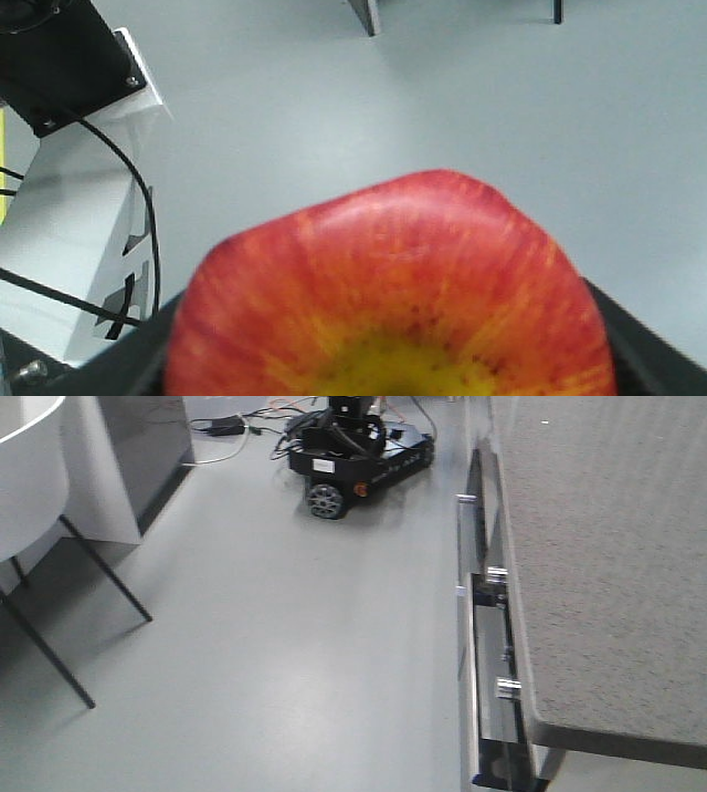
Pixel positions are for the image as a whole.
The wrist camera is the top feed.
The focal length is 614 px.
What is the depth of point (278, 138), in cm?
149.7
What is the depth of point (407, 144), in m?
1.437
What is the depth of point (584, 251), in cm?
122.1
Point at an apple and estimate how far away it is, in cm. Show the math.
Position in the image: (396, 284)
Edges: (173, 327), (604, 327)
Apparent span = 604 − 173 = 431 px
Actual span ≈ 6.4 cm
Depth = focal length × actual span ÷ apparent span = 614 × 6.4 ÷ 431 = 9.1 cm
